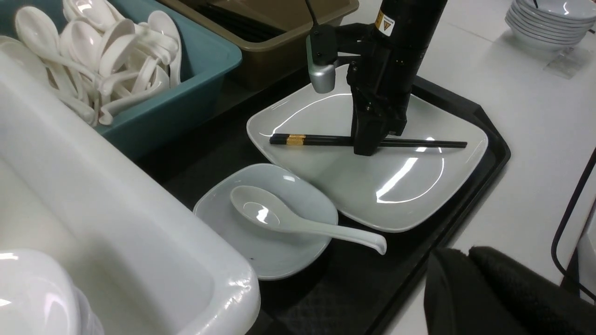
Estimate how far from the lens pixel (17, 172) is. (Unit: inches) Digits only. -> 17.3
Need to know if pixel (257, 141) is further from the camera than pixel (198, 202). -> yes
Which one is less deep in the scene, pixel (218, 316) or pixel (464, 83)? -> pixel (218, 316)
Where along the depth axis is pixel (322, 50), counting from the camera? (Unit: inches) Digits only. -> 15.8
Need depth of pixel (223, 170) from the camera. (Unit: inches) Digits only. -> 19.1
